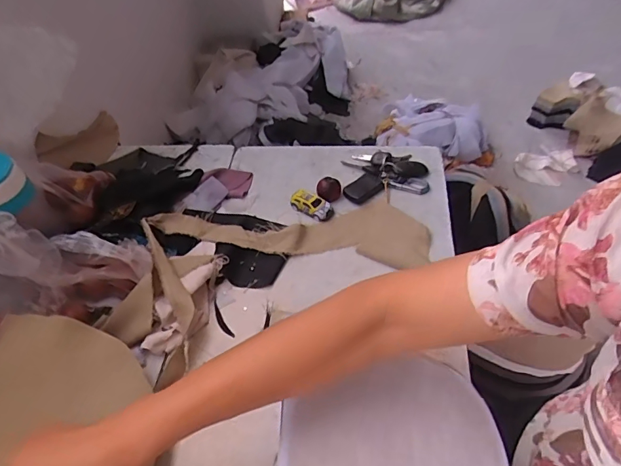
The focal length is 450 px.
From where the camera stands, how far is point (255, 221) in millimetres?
640

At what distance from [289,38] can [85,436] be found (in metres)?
1.533

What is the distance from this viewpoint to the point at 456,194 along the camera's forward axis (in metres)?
1.042

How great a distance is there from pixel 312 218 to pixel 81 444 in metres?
0.401

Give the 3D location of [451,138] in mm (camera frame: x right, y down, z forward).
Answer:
(392, -264, 1254)

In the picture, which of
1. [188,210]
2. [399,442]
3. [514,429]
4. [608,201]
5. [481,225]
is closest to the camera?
[608,201]

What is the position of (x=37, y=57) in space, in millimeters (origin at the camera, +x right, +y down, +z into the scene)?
(-328, -211, 540)

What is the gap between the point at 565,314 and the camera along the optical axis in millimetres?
267

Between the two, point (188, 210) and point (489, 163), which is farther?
point (489, 163)

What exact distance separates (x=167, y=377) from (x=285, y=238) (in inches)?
8.82

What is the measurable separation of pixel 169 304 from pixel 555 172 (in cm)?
113.0

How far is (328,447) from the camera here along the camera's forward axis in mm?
366

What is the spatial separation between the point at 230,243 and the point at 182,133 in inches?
35.07

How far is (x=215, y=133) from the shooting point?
1375 millimetres

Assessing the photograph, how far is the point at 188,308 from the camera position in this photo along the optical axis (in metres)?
0.521

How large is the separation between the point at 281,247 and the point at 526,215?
72.2 centimetres

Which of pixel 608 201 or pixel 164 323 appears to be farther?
pixel 164 323

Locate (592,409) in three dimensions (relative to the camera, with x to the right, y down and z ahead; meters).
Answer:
(0.178, 0.112, 0.284)

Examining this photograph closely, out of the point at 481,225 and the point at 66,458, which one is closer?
the point at 66,458

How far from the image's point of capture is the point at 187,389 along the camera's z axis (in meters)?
0.333

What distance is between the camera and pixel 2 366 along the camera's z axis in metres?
0.457

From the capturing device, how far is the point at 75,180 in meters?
0.633

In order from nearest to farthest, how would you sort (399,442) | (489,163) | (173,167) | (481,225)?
(399,442) < (173,167) < (481,225) < (489,163)
